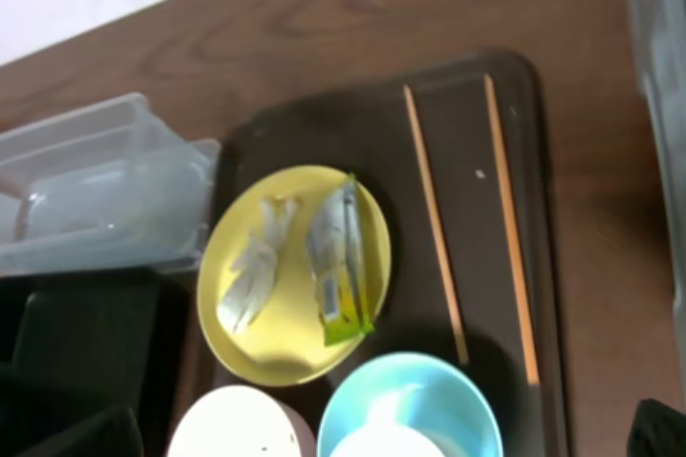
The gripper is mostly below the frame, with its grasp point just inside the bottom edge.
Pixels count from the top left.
How far ahead along the tool axis is the brown serving tray seen at (x=339, y=129) from the TCP?
[A] 69.6cm
[B] 21.3cm
[C] 38.5cm
[D] 125.7cm
Answer:
[C] 38.5cm
How far ahead along the tool axis is the yellow plate seen at (x=278, y=356) from the TCP?
[A] 26.5cm
[B] 55.6cm
Answer:
[A] 26.5cm
Could you tell me how far to the left or right the brown serving tray seen at (x=339, y=129) is from the fingers?
[A] left: 3.4cm
[B] right: 3.4cm
Answer:
[A] left: 3.4cm
Should the TCP slide left or right to align with the yellow plate seen at (x=278, y=356)?
[A] right
[B] left
Answer:
[B] left
